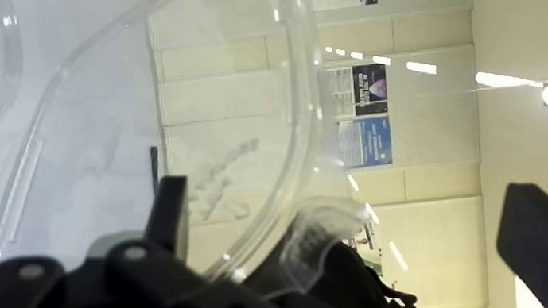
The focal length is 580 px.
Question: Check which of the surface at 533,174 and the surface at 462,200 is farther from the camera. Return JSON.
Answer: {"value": "surface at 462,200"}

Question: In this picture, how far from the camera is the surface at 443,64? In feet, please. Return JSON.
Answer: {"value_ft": 16}

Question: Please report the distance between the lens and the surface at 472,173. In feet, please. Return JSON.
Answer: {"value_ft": 17}

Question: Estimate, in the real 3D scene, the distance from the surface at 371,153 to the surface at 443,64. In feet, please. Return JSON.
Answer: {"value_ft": 3}

